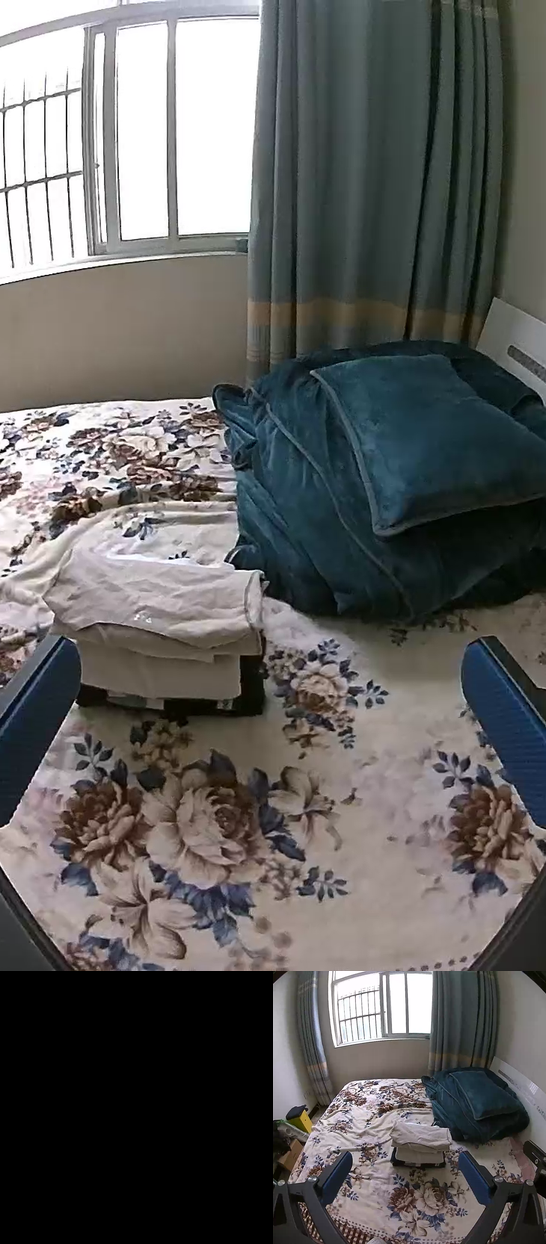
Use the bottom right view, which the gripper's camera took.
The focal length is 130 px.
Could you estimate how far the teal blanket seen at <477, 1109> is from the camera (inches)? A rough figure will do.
The depth is 31 inches.
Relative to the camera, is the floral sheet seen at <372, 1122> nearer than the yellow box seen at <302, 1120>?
yes
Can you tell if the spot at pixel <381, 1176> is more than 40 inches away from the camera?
no
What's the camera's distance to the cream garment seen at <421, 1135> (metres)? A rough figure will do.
Around 0.68 metres.
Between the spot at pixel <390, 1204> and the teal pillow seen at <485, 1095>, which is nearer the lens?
The closer one is the spot at pixel <390, 1204>.
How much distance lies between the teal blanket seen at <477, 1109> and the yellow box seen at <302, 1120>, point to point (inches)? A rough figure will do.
They're about 75 inches apart.
